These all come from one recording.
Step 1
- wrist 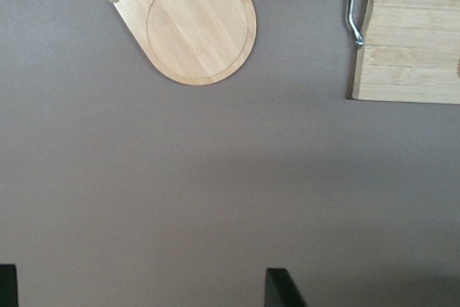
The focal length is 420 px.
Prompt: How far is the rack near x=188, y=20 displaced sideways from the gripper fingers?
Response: Right 33mm

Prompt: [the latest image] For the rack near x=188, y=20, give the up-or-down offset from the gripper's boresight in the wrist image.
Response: Up 164mm

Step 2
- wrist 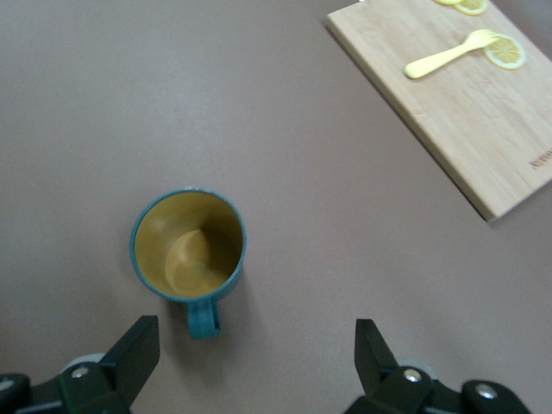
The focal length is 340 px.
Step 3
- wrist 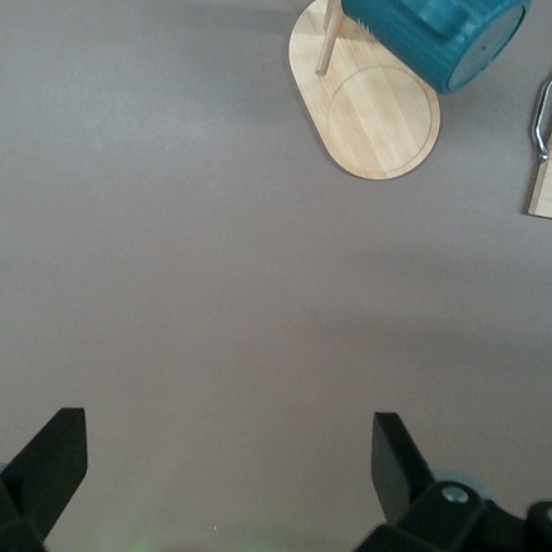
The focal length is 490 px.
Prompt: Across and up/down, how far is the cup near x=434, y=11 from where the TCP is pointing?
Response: Right 108mm, up 189mm

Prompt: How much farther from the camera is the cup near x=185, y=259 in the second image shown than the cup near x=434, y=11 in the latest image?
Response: 55mm

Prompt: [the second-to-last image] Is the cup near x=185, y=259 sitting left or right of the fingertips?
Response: Left

